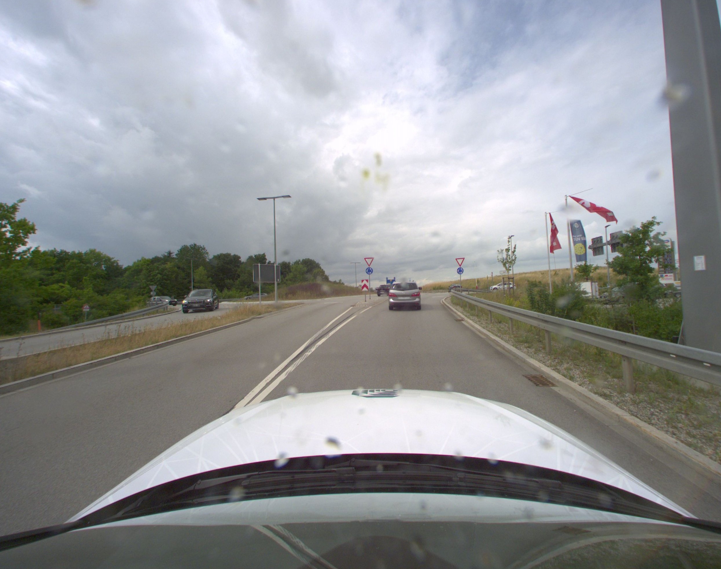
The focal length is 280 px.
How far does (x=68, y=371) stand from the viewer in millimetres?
5047

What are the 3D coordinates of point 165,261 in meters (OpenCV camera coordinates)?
(-48.12, -5.69, 71.42)

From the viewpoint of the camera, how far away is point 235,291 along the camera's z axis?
66.7m

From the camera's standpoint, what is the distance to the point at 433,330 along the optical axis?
29.1 ft

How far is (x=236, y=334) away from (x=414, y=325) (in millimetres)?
5871

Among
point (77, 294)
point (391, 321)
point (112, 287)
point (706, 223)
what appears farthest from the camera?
point (112, 287)

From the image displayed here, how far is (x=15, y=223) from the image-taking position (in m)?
23.3

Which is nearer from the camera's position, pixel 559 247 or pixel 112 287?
pixel 559 247

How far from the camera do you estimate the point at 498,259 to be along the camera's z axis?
74.6 ft

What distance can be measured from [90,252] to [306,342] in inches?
3398

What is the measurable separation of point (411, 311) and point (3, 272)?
1158 inches

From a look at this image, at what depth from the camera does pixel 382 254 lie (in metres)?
22.1

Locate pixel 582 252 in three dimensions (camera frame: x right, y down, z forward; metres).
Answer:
(20.26, -2.87, 24.72)

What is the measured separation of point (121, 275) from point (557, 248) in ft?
287

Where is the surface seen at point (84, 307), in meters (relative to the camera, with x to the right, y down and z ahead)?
(-27.13, 2.26, 28.80)

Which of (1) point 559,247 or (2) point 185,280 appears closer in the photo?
(1) point 559,247

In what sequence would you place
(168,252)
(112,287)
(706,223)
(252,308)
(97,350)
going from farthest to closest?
(168,252), (112,287), (252,308), (97,350), (706,223)

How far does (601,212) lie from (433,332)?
17.2 m

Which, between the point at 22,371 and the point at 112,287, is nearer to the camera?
the point at 22,371

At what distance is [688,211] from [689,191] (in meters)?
0.29

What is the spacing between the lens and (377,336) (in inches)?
322

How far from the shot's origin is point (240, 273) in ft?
234

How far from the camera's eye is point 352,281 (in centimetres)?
1966
